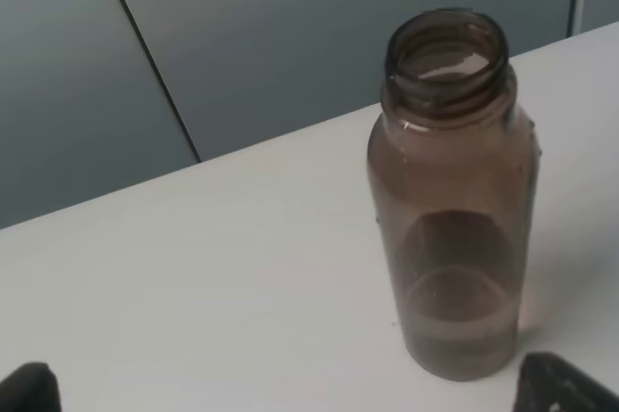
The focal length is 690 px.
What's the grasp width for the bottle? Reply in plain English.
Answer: 6.6 cm or so.
